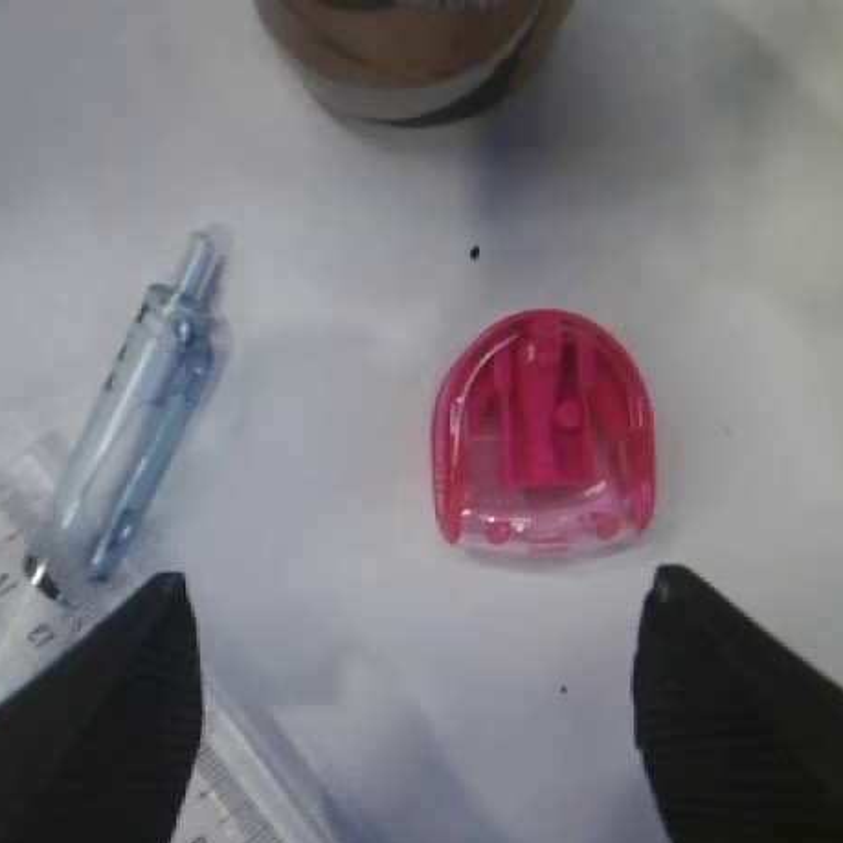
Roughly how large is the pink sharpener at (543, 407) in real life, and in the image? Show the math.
Actual span ~ 4.2 cm
Edge pixels: (543, 311), (543, 557)
Span in pixels = 557 - 311 = 246 px
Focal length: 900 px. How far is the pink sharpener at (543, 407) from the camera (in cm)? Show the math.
Depth = focal length * actual span / span in pixels = 900 * 4.2 / 246 = 15.4 cm
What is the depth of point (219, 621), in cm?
15.8
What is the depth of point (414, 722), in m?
0.159
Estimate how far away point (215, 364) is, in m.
0.164
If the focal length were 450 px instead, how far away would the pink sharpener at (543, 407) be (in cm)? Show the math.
Depth = focal length * actual span / span in pixels = 450 * 4.2 / 246 = 7.7 cm
